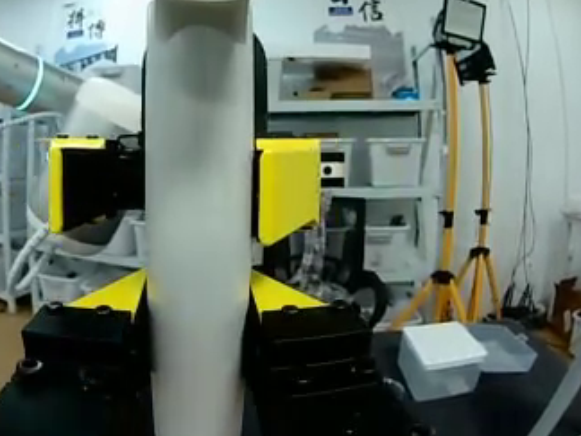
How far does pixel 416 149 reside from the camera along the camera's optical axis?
1753 millimetres

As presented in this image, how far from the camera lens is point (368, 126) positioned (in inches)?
85.26

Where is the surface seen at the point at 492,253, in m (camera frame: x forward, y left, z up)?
(2.287, -1.363, -0.304)

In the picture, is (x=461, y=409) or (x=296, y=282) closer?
(x=461, y=409)

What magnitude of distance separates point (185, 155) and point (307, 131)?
216.6 cm

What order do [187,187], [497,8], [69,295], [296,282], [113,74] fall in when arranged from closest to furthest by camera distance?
[187,187] → [296,282] → [113,74] → [69,295] → [497,8]

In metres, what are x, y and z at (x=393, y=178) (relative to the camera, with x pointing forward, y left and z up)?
(1.811, -0.510, 0.173)

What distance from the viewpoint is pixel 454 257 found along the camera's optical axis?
2260 millimetres

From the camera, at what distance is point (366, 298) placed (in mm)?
1547

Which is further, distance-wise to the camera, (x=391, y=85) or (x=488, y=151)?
(x=391, y=85)

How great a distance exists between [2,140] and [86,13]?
1.209 metres

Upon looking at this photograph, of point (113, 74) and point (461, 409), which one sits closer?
point (461, 409)

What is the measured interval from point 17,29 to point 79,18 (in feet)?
2.363

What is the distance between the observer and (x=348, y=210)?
1.695 m

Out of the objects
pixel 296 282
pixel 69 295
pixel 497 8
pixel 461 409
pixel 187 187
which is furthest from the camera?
pixel 497 8

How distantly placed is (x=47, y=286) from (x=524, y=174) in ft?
10.271

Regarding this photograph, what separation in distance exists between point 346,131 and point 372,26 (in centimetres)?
72.7

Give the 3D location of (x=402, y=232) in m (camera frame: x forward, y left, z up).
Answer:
(1.782, -0.543, -0.086)

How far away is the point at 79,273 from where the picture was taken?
7.069ft

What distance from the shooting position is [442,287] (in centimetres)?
173.3

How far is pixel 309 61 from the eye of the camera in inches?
73.84

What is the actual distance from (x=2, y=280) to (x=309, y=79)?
242.5 centimetres

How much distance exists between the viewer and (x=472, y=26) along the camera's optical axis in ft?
4.944
